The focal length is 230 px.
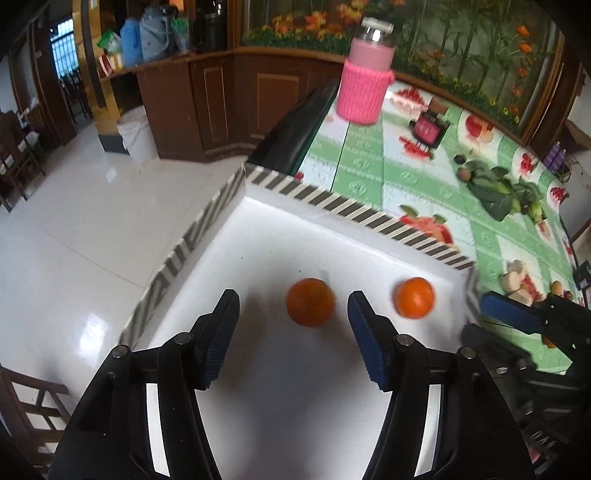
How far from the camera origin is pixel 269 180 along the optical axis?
0.177 meters

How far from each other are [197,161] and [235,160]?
25.7 cm

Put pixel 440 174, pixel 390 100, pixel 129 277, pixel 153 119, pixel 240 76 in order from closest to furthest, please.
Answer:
pixel 440 174
pixel 390 100
pixel 129 277
pixel 240 76
pixel 153 119

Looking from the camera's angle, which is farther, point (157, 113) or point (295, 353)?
point (157, 113)

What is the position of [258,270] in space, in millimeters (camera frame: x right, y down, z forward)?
(-25, 21, 164)

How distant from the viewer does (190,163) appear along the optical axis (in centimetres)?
136.3

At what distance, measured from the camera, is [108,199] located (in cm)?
114.9

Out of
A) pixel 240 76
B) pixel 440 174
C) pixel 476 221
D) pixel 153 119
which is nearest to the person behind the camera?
pixel 476 221

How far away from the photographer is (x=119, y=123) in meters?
1.122

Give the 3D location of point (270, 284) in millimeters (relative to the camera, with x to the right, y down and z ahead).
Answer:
(-16, 30, 159)

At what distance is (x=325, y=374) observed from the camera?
0.129 m

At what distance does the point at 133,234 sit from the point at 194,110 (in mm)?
770

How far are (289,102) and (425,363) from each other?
1.300 metres

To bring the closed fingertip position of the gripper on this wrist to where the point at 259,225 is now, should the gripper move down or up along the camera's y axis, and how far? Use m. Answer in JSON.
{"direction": "up", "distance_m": 0.048}

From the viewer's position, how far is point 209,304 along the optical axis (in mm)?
143

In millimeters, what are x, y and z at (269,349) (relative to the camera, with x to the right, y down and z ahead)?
(-15, 70, 134)

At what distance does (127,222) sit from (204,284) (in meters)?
1.291

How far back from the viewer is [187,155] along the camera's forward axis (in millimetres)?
1317

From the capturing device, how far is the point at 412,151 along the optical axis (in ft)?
1.022

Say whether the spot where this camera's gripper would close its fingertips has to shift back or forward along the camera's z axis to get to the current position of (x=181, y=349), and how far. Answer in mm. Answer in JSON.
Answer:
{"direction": "back", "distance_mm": 62}

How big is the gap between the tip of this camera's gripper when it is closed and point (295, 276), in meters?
0.036

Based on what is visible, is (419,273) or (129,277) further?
(129,277)

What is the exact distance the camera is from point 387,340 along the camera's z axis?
0.251 feet

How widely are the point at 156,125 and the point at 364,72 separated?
1.418 metres

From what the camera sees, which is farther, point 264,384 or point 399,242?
point 399,242

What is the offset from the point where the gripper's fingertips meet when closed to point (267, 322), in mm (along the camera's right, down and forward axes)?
(-17, 19, 14)

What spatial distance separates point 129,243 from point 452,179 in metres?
1.344
